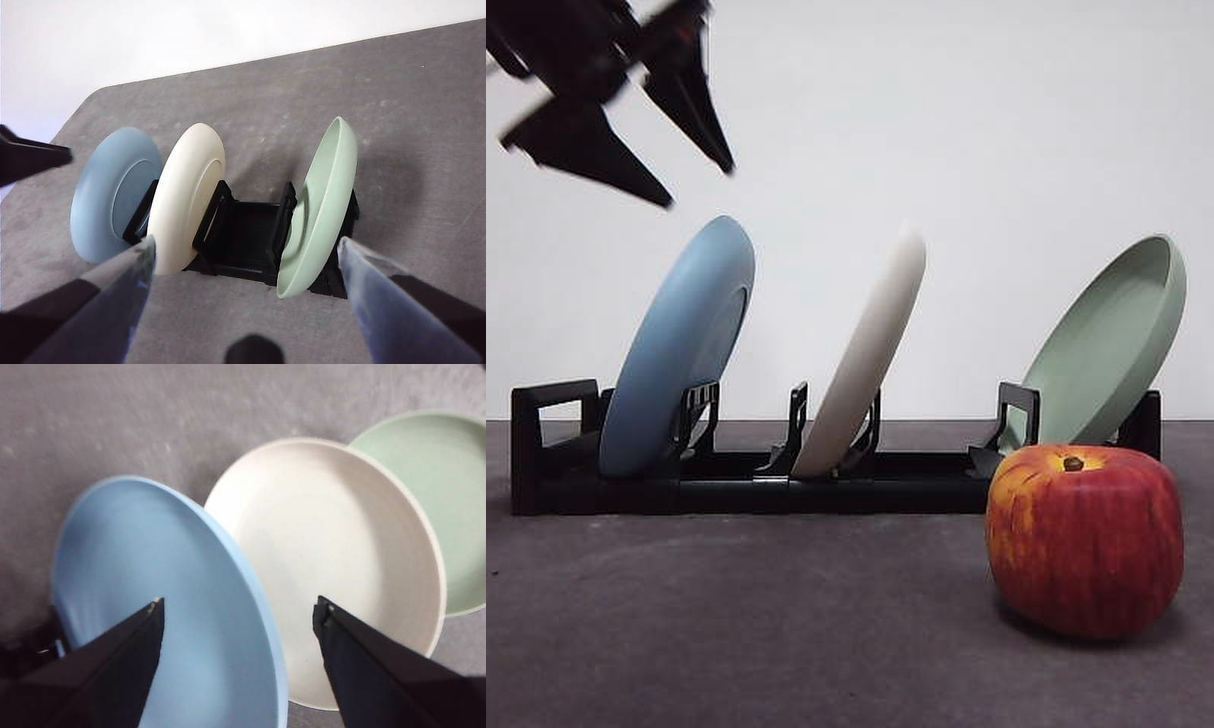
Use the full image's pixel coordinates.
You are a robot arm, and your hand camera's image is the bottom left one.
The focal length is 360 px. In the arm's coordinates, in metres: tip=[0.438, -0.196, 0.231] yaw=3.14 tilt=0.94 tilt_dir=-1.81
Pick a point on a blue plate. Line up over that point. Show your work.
Blue plate: pixel (138, 576)
Going straight down, the gripper lands at: (187, 669)
Offset right in the picture ~ -0.037 m
Offset up in the picture ~ 0.057 m
Picture right, in the arm's axes = (cos(yaw), sin(yaw)) = (cos(3.14), sin(3.14)) = (-1.000, 0.002)
Picture up, in the arm's axes = (-sin(yaw), cos(yaw)) = (-0.002, -1.000)
Move = offset right * picture right + offset up * picture up = -0.037 * (-1.000, 0.002) + 0.057 * (-0.002, -1.000) = (0.037, -0.057) m
Goal = tip + move = (0.438, -0.196) + (0.037, -0.057) = (0.475, -0.253) m
Length of the move = sqrt(0.037**2 + (-0.057)**2) = 0.068 m
Lined up before moving (within 0.02 m)? 0.068 >= 0.02, so no
